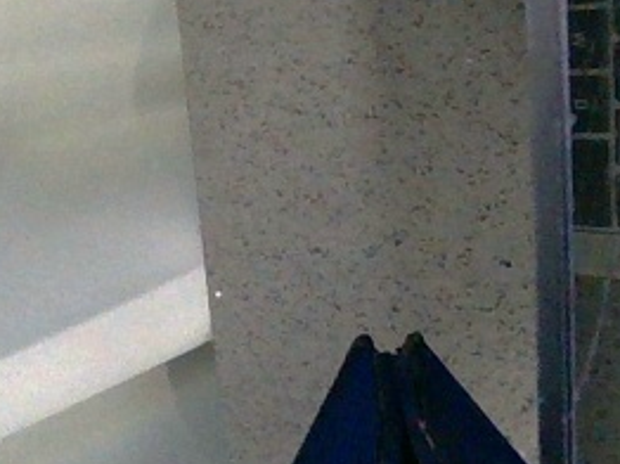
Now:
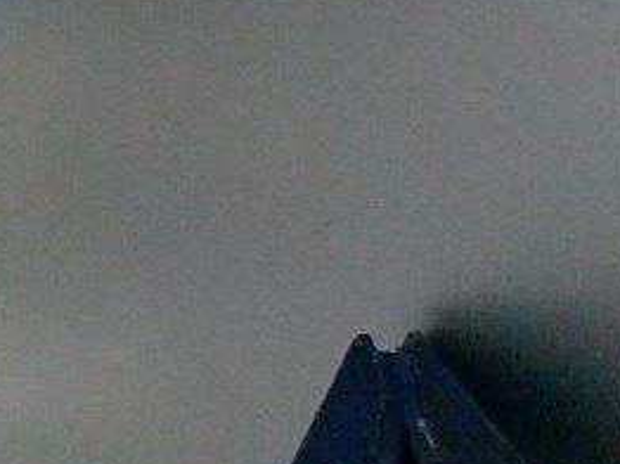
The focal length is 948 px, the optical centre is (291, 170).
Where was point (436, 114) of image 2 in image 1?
out of view
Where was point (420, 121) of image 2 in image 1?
out of view
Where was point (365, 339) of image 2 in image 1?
on the gripper
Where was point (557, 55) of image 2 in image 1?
out of view
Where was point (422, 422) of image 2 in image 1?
on the gripper
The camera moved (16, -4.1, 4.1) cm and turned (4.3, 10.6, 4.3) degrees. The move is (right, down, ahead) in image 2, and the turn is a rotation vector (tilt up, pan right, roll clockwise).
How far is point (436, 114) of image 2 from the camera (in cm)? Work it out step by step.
Match in image 1: out of view, so can't triangulate
Depth ≈ 9.0 cm
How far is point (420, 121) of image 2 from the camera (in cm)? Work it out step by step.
Match in image 1: out of view, so can't triangulate
Depth ≈ 9.2 cm
